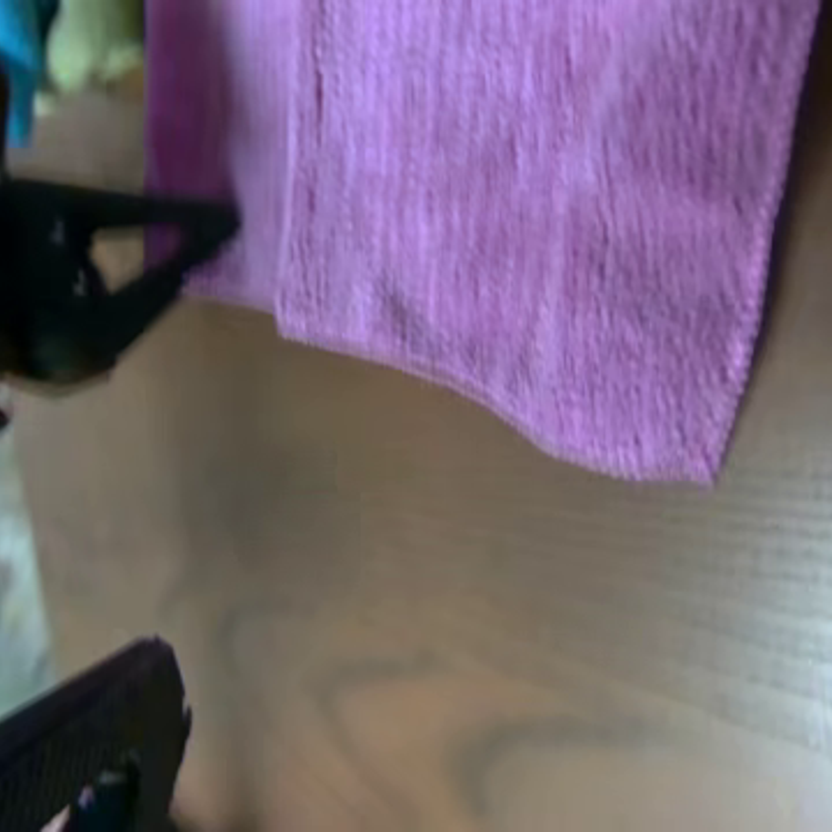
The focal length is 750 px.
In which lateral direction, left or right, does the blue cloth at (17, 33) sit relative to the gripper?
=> Left, judging by the image.
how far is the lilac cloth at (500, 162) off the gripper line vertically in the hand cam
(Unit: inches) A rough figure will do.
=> Target offset 2 inches up.
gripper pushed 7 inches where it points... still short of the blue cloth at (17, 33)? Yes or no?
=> Yes.
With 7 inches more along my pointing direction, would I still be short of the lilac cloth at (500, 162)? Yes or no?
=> No.
